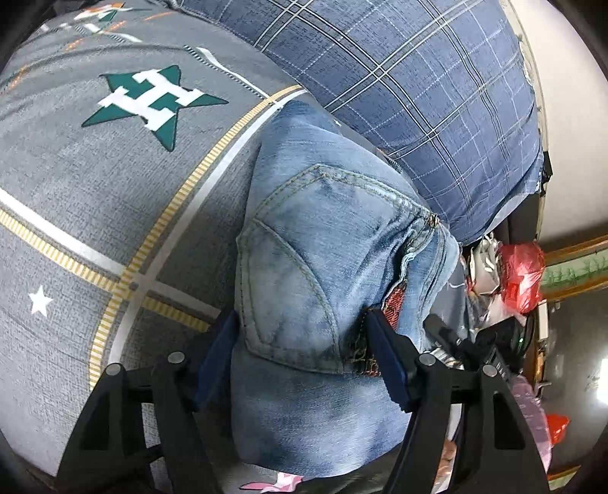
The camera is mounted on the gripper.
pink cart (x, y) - Not visible.
can see the blue plaid pillow - Yes.
